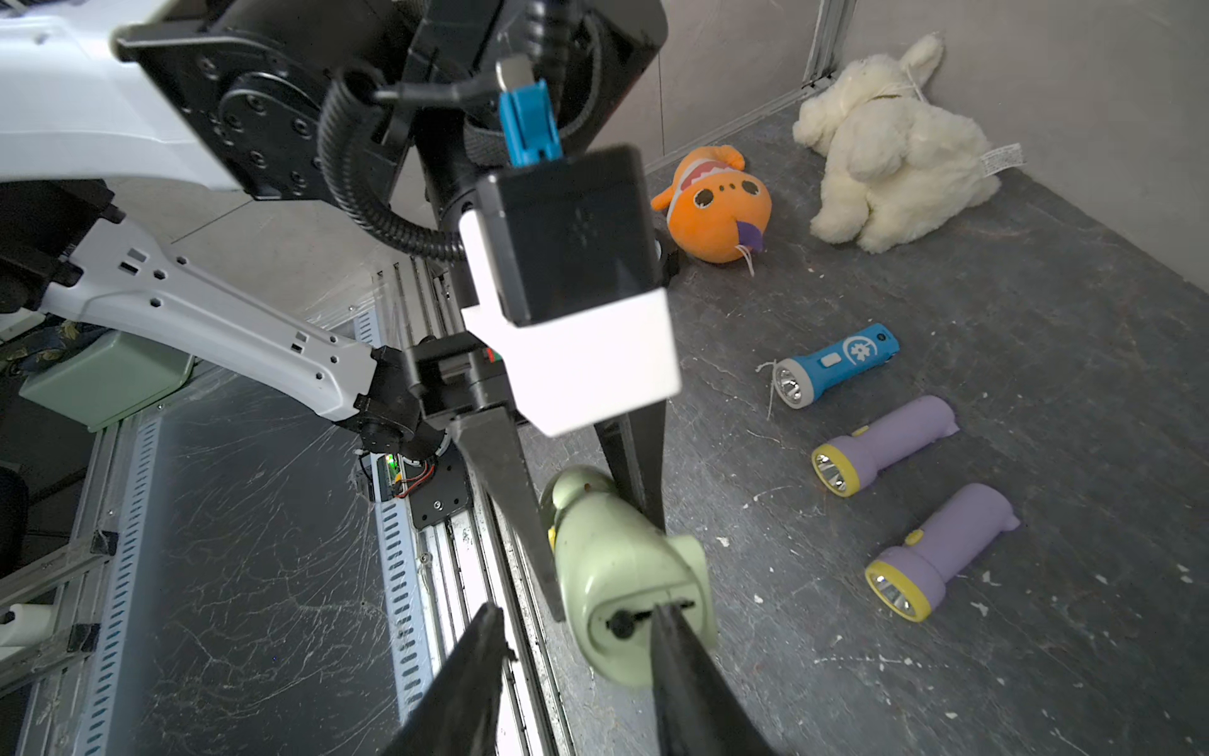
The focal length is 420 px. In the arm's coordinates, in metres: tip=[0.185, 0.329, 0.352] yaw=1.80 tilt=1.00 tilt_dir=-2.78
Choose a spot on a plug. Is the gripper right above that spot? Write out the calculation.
Plug: at (621, 625)
Going straight down, the gripper lands at: (596, 623)
Offset right in the image ≈ 0.006 m
Offset up in the image ≈ 0.000 m
Image right, in the arm's axes = (cos(yaw), sin(yaw)) = (cos(1.80), sin(1.80)) = (-0.227, 0.974)
Image up, in the arm's axes = (-sin(yaw), cos(yaw)) = (-0.974, -0.227)
Move = offset right · image right + offset up · image up = 0.006 · (-0.227, 0.974) + 0.000 · (-0.974, -0.227) = (-0.001, 0.006) m
Goal = tip + move = (0.185, 0.329) + (-0.001, 0.006) = (0.184, 0.335) m
Distance to move = √((-0.001)² + 0.006²) = 0.006 m
Lined up (within 0.02 m)? 0.006 < 0.02, so yes
